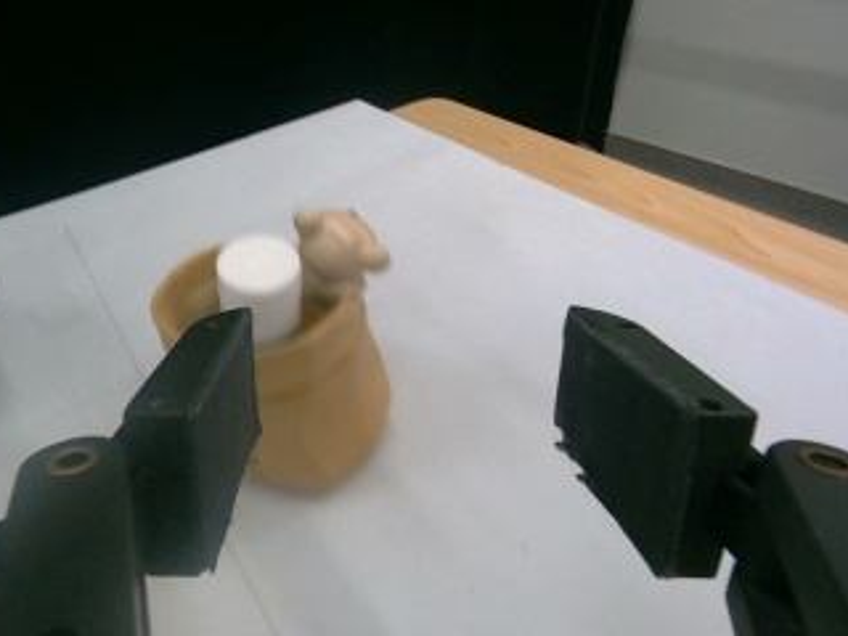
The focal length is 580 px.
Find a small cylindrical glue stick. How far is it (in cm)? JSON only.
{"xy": [258, 258], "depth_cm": 19.7}
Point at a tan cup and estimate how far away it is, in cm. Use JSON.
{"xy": [324, 390], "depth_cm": 19.8}
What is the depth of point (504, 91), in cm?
127.3
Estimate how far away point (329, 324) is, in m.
0.190
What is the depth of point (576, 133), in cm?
122.0
